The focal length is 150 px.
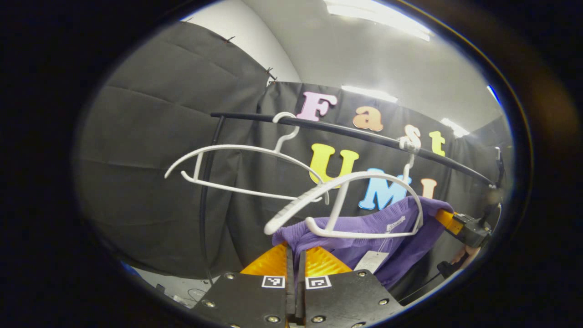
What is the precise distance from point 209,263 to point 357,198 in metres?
1.31

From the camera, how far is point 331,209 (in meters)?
0.85

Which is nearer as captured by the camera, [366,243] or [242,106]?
[366,243]

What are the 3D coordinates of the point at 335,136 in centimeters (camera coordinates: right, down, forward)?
(32.3, -23.9, 102.1)

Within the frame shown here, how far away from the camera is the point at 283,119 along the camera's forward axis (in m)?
0.28

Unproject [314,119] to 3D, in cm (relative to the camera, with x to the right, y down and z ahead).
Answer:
(18.2, -41.0, 109.7)

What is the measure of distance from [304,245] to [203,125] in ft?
3.17

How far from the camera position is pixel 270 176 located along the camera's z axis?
3.278 feet

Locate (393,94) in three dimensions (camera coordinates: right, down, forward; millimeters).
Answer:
(2131, -1677, 2135)

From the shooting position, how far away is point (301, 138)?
1.06 metres

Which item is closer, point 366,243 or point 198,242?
point 366,243

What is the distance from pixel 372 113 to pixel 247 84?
110.7 cm

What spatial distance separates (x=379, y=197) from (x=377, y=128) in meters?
0.61

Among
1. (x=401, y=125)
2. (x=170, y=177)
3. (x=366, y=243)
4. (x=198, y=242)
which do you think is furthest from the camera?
(x=401, y=125)

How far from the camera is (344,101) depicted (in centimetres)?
108.5

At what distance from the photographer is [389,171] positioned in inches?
33.79

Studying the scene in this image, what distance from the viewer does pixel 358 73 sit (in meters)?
2.06

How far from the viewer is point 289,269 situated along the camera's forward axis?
75 millimetres

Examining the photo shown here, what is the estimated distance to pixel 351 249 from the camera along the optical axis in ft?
0.48

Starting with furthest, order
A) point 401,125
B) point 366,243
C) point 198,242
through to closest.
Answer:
point 401,125 > point 198,242 > point 366,243

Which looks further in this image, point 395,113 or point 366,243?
point 395,113

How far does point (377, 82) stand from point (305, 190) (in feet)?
9.31

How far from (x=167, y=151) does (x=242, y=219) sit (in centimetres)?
73.8
